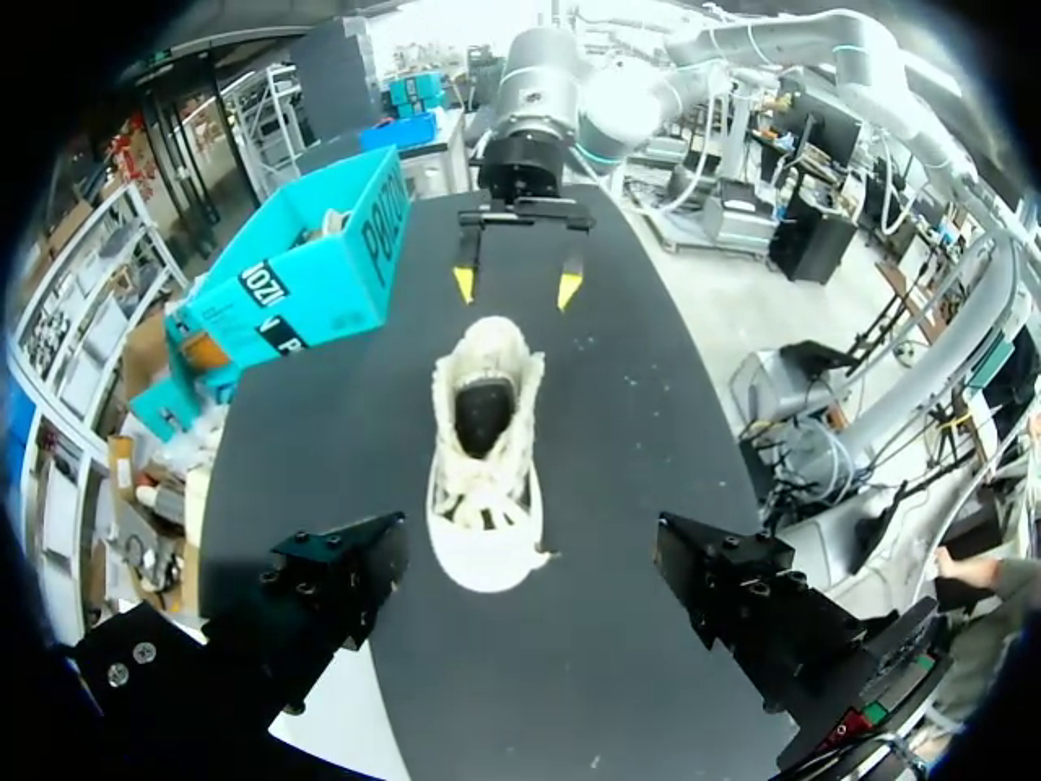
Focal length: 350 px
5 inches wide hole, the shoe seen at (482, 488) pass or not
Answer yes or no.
Yes

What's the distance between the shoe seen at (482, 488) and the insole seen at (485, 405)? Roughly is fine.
3 inches

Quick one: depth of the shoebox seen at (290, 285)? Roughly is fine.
13 inches

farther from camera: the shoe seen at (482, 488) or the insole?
The insole

